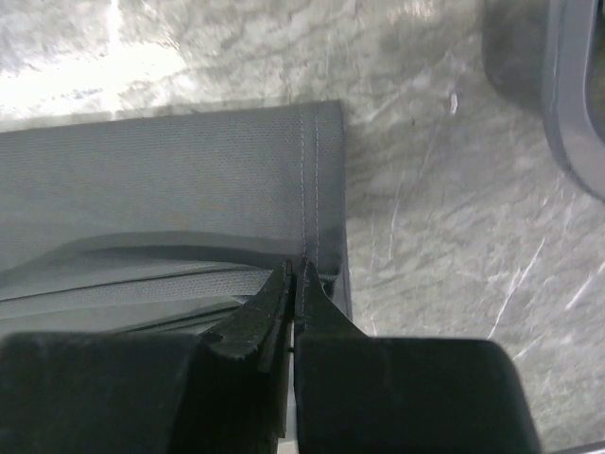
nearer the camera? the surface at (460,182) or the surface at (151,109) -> The surface at (151,109).
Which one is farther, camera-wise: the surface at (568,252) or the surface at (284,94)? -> The surface at (568,252).
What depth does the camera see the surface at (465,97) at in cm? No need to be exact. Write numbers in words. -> Eighteen centimetres.
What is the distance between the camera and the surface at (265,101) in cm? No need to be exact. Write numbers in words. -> Seventeen centimetres.
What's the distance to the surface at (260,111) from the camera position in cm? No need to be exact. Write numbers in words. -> Seventeen centimetres.
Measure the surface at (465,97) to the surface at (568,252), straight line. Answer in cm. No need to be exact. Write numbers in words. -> Twelve centimetres.
